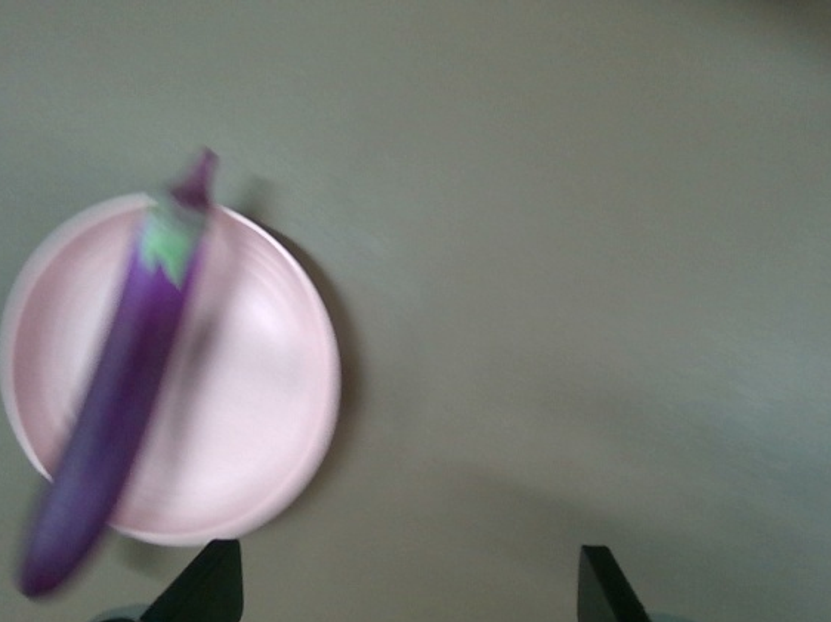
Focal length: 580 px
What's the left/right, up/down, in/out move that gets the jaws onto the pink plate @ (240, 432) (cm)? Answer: Approximately 11.4 cm left, 0.4 cm up and 18.0 cm forward.
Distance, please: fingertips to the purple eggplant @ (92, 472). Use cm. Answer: roughly 21.6 cm
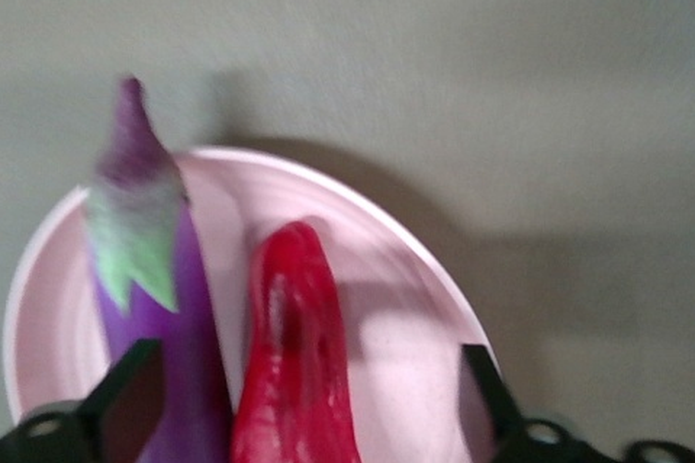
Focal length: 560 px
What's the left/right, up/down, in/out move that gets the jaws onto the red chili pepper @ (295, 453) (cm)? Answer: Approximately 0.6 cm left, 3.0 cm down and 1.2 cm forward.
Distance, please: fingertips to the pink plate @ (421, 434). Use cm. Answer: roughly 7.0 cm
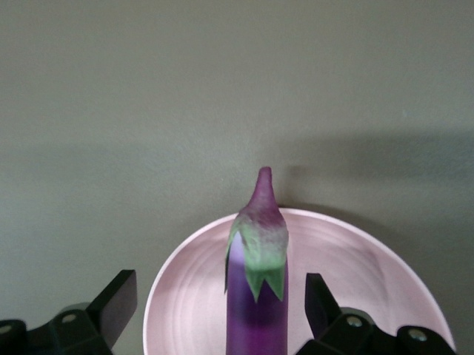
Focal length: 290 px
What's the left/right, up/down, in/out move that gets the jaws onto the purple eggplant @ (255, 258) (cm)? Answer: Approximately 1.9 cm right, 2.1 cm up and 0.7 cm back.
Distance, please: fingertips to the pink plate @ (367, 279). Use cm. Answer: roughly 9.8 cm
